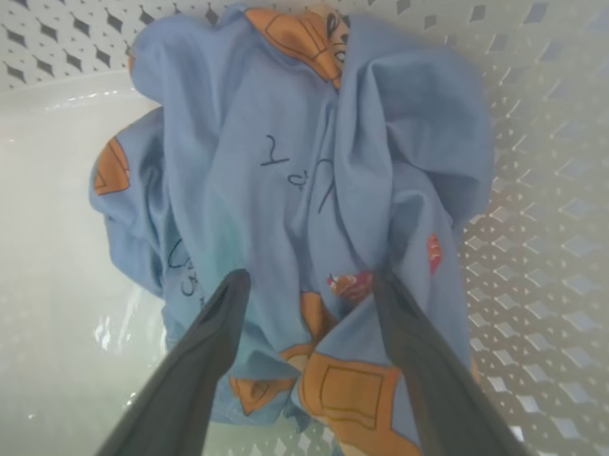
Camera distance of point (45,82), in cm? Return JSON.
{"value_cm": 13.8}
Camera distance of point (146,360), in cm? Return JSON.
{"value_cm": 16.4}
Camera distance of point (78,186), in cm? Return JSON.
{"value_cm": 15.6}
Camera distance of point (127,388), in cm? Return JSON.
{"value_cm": 16.3}
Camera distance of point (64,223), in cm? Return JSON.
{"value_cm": 15.7}
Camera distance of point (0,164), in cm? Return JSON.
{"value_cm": 14.9}
